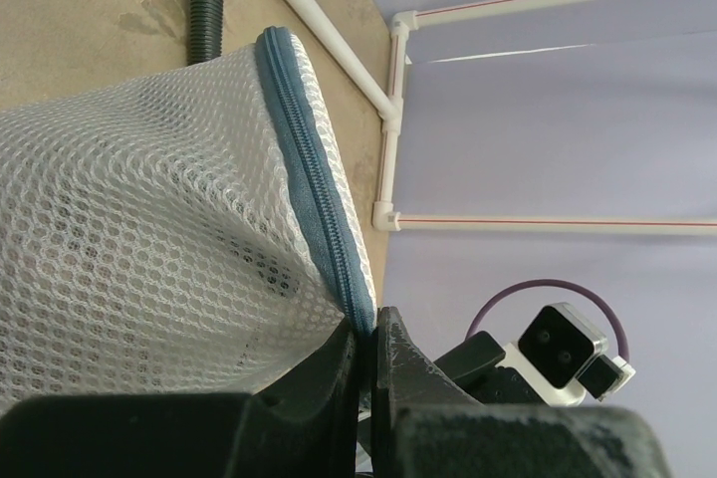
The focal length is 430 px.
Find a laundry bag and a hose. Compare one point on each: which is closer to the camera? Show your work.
Laundry bag: at (169, 274), depth ≈ 13.1 cm
Hose: at (210, 34), depth ≈ 35.0 cm
Comparison: 13.1 < 35.0
Answer: laundry bag
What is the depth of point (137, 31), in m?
0.315
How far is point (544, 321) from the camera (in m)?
0.278
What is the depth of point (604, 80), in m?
0.793
